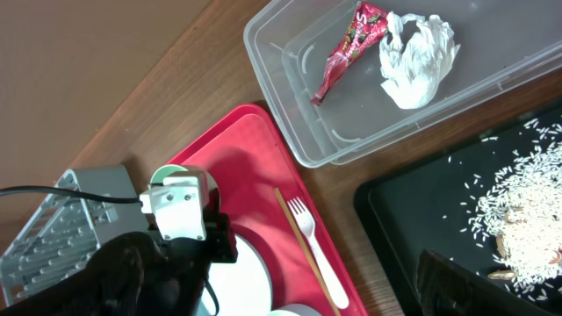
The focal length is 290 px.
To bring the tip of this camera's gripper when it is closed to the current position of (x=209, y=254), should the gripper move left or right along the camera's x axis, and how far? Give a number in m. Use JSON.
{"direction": "left", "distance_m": 0.079}

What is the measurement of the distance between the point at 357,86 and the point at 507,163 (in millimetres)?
181

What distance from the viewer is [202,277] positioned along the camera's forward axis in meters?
0.304

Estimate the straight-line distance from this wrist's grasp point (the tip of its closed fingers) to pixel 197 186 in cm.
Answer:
22.1

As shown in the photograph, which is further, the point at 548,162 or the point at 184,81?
the point at 184,81

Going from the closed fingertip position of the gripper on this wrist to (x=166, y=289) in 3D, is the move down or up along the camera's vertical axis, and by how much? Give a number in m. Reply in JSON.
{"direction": "down", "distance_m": 0.078}

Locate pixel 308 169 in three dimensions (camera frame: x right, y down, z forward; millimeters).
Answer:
(43, 18, 403)

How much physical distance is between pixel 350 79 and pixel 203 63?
26.6cm

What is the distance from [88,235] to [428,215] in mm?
717

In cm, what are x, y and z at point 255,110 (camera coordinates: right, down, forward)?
(-3.5, -7.1, 43.2)

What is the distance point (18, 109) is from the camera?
497 mm

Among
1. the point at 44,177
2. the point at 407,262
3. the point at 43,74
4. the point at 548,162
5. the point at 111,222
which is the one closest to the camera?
the point at 548,162

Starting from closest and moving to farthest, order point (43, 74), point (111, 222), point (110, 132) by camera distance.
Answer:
1. point (43, 74)
2. point (111, 222)
3. point (110, 132)

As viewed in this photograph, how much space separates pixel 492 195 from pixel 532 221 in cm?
4.0

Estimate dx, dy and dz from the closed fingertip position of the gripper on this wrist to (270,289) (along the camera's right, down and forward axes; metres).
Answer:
(-0.011, 0.162, 0.328)

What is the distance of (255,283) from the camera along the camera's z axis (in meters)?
0.445

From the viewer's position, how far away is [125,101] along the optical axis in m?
0.608

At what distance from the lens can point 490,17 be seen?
0.296 metres

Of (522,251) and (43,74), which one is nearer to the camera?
(522,251)

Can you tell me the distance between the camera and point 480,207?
11.93 inches

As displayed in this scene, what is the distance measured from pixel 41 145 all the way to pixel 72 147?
6.3 centimetres

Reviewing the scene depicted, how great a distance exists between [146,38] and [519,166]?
55.8cm

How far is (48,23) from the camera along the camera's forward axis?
1.273 ft

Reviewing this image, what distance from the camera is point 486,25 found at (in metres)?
0.298

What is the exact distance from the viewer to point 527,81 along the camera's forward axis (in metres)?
0.283

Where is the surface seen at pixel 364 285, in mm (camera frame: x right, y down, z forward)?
(112, 167, 368)

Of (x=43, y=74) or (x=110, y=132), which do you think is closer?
(x=43, y=74)
